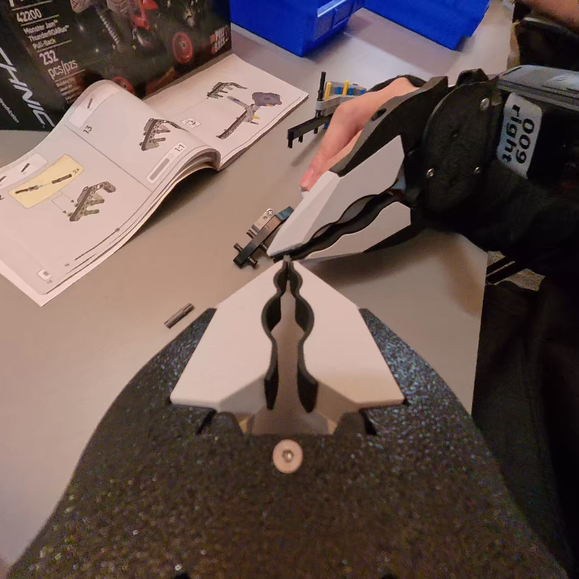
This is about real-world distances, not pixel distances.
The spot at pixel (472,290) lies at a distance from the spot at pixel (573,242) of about 0.12 m.
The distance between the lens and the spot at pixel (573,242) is 0.25 m.
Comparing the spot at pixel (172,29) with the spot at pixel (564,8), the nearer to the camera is the spot at pixel (172,29).
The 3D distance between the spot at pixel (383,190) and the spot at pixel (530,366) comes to 0.21 m.
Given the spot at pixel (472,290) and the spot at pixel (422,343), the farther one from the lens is the spot at pixel (472,290).
